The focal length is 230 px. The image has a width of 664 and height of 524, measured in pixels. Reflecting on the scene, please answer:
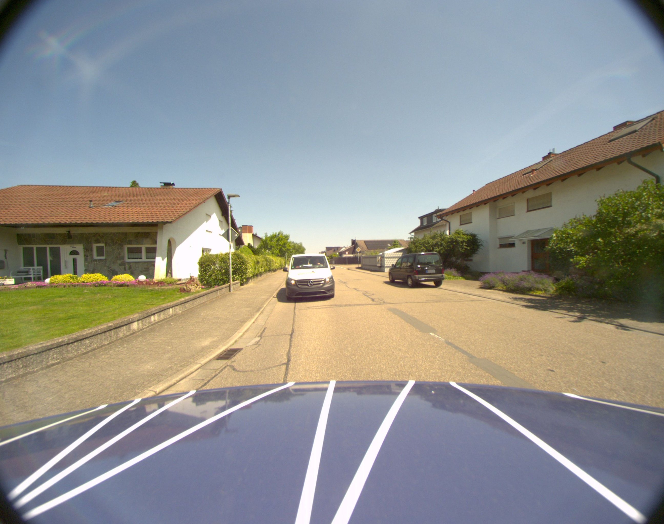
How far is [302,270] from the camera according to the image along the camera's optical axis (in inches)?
383

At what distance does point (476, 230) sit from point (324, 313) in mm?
16360

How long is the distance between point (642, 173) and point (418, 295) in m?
9.78

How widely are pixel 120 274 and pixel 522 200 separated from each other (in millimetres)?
25133

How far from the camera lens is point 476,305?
26.9 ft

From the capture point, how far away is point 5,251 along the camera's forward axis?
12.5m

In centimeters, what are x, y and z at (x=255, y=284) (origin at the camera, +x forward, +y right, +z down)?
(1579, -526, 134)

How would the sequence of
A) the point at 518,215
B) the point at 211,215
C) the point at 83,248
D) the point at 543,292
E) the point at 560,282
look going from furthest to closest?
the point at 211,215 → the point at 518,215 → the point at 83,248 → the point at 560,282 → the point at 543,292

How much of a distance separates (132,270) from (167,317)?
10688mm

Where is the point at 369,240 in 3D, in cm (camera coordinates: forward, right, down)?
(6744, 1058, -694)

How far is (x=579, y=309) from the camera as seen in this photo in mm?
7073

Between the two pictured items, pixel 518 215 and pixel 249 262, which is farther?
pixel 518 215

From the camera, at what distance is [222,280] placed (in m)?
13.6

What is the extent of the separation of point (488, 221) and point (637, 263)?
40.2 ft

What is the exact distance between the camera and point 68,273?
13545 mm

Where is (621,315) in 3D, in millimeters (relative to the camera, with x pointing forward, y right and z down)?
(6170, 7635, 1342)

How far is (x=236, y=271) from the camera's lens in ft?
44.8

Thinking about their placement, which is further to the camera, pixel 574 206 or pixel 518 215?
pixel 518 215

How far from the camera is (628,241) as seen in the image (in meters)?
6.15

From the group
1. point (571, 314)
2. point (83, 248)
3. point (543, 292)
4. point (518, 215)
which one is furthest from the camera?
point (518, 215)

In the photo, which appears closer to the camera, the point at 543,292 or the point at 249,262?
the point at 543,292

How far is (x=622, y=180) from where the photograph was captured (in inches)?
404

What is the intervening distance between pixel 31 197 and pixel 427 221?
1599 inches
